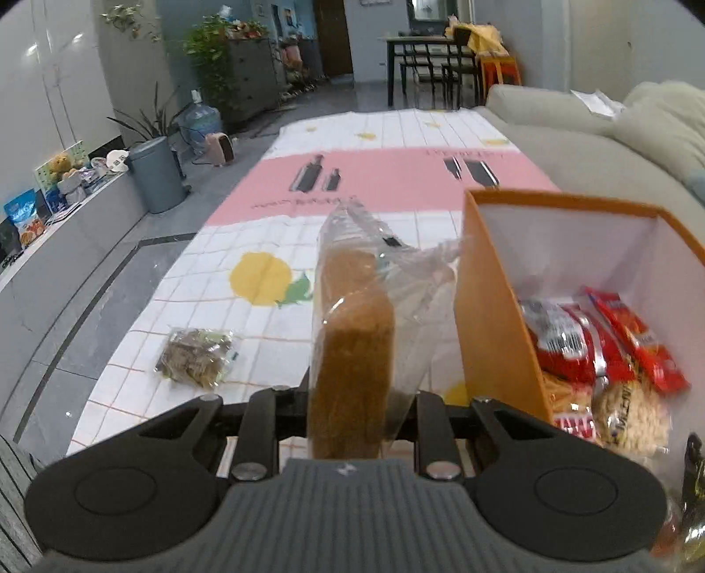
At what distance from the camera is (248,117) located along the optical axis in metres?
2.758

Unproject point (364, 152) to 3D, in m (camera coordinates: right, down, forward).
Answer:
(0.034, -0.296, 0.624)

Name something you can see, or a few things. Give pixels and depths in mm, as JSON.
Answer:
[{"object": "orange box", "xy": [489, 309], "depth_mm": 159}, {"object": "cloth", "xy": [388, 176], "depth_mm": 518}]

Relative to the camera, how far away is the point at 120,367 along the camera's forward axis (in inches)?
11.03

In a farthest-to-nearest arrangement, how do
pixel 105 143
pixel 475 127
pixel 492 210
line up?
pixel 105 143
pixel 475 127
pixel 492 210

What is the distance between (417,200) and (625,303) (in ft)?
1.006

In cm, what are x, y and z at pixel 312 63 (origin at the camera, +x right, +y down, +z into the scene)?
(-55.3, -376.3, 428.9)

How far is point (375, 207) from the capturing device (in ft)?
1.449

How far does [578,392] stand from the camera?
0.170 meters

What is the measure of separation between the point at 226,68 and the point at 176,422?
320.2 centimetres

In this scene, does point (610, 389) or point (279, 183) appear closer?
point (610, 389)

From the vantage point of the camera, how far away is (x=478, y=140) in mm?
646

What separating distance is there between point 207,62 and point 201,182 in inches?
55.11

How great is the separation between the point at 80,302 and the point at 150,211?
737 millimetres

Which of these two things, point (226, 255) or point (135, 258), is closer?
point (226, 255)

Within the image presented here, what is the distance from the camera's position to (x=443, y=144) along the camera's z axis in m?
0.629

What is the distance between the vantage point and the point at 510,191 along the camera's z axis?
208 millimetres

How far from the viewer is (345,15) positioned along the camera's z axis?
11.827 feet
